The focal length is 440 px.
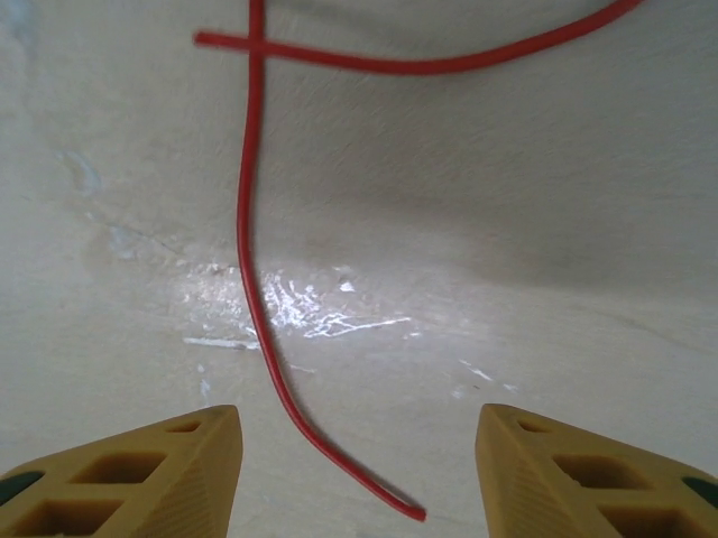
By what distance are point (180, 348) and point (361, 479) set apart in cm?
7.7

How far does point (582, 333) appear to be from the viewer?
0.123m

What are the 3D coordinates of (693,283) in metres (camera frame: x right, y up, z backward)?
(0.087, -0.004, -0.113)

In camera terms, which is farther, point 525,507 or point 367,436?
point 367,436

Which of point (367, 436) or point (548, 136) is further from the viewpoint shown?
point (367, 436)

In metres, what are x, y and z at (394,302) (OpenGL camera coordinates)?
(0.011, -0.010, -0.128)

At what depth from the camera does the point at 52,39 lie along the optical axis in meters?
0.113

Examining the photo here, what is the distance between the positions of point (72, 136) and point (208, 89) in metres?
0.044

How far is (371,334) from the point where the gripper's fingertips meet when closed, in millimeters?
42

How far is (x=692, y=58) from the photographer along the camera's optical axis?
9.4cm

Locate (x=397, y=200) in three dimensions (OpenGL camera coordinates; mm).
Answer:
(11, 17, -116)

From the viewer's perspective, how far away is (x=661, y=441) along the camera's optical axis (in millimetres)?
132

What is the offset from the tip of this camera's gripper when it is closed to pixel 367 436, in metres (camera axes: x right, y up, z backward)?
(0.003, -0.024, -0.055)

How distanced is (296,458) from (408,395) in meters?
0.050

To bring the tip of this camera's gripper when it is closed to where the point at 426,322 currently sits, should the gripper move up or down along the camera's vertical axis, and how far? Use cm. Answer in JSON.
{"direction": "up", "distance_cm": 1.8}

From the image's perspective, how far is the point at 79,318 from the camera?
0.147m

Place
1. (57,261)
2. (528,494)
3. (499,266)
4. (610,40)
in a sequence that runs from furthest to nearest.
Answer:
(57,261)
(499,266)
(610,40)
(528,494)

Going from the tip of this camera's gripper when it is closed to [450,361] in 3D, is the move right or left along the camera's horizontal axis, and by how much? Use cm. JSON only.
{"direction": "right", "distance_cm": 2.8}

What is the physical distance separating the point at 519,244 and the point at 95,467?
0.338 feet

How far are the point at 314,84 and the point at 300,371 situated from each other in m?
0.086

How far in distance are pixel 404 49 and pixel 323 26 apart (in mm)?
20

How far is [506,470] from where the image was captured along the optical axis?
77 mm

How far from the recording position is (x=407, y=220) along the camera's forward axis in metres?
0.118

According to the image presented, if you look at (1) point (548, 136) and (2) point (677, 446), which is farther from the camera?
(2) point (677, 446)

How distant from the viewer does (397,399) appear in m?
0.141

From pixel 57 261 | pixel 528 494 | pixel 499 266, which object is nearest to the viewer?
pixel 528 494

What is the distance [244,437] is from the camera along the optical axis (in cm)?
15.7
